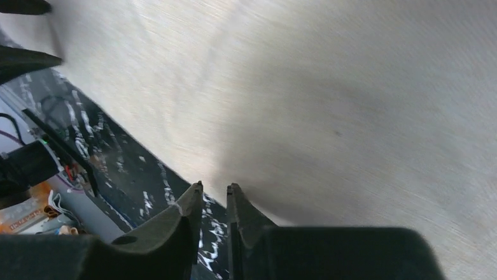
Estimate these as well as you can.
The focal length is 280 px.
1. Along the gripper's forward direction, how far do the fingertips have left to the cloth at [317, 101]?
0.009 metres
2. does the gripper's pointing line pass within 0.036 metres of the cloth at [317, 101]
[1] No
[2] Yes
1
